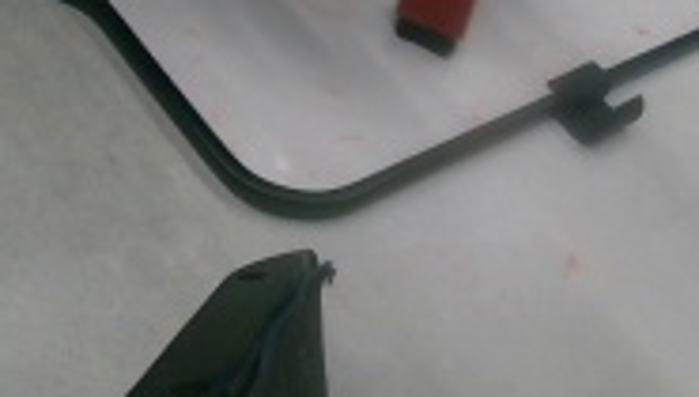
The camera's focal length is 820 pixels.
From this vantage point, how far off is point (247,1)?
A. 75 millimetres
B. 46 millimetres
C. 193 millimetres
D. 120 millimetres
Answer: C. 193 millimetres
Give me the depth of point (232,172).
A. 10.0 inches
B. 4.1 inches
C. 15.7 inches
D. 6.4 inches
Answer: D. 6.4 inches
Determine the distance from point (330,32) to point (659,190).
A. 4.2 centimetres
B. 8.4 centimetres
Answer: B. 8.4 centimetres
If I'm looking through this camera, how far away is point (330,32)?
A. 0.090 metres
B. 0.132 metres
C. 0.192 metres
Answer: C. 0.192 metres
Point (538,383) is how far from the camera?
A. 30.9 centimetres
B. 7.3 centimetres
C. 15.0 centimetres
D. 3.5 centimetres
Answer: C. 15.0 centimetres
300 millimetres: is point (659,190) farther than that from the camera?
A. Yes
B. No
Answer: B. No
